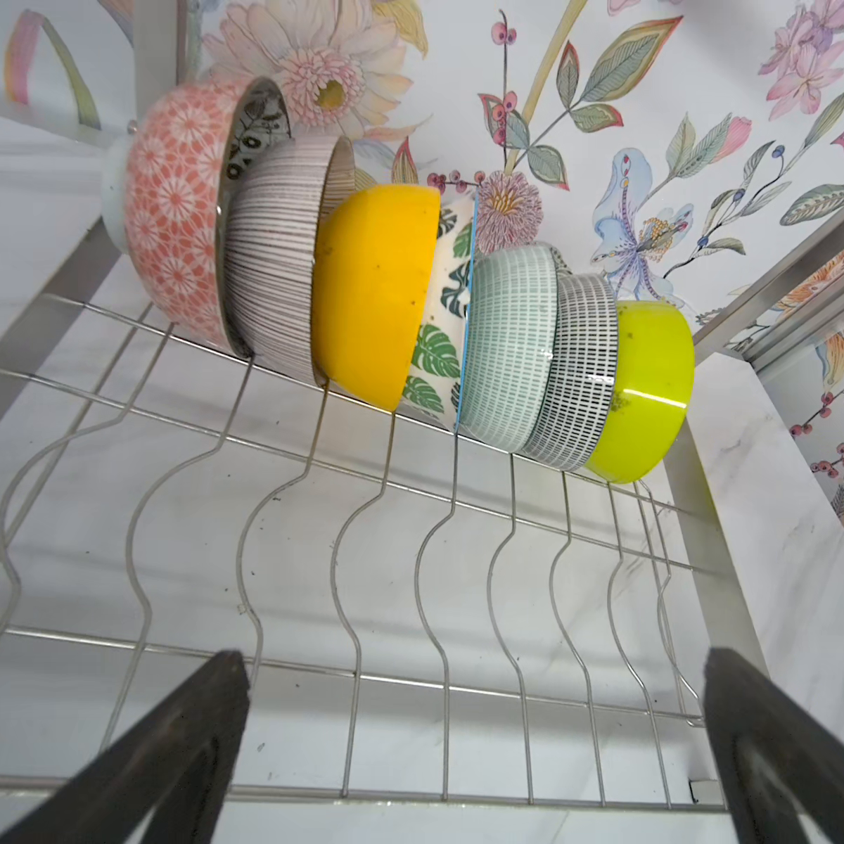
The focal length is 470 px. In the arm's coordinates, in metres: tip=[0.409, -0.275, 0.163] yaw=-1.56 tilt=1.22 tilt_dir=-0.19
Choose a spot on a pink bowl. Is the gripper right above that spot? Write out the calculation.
Pink bowl: at (213, 121)
Spot straight below the gripper: (307, 760)
Gap right in the picture: about -0.102 m
Gap up in the picture: about 0.167 m
Picture right, in the arm's axes = (cos(yaw), sin(yaw)) = (cos(-1.56), sin(-1.56)) = (0.011, -1.000)
Picture up, in the arm's axes = (-sin(yaw), cos(yaw)) = (1.000, 0.011)
Move = gap right * picture right + gap up * picture up = -0.102 * (0.011, -1.000) + 0.167 * (1.000, 0.011) = (0.166, 0.104) m
New position = tip + move = (0.409, -0.275) + (0.166, 0.104) = (0.575, -0.171) m
Distance to move = sqrt(0.166^2 + 0.104^2) = 0.196 m
Lined up (within 0.02 m)? 0.196 >= 0.02, so no
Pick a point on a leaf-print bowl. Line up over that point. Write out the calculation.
Leaf-print bowl: at (438, 353)
Spot straight below the gripper: (307, 760)
Gap right in the picture: about 0.007 m
Gap up in the picture: about 0.139 m
Picture right, in the arm's axes = (cos(yaw), sin(yaw)) = (cos(-1.56), sin(-1.56)) = (0.011, -1.000)
Picture up, in the arm's axes = (-sin(yaw), cos(yaw)) = (1.000, 0.011)
Move = gap right * picture right + gap up * picture up = 0.007 * (0.011, -1.000) + 0.139 * (1.000, 0.011) = (0.139, -0.005) m
New position = tip + move = (0.409, -0.275) + (0.139, -0.005) = (0.548, -0.280) m
Distance to move = sqrt(0.139^2 + (-0.005)^2) = 0.139 m
Lined up to begin with (within 0.02 m)? 0.139 >= 0.02, so no
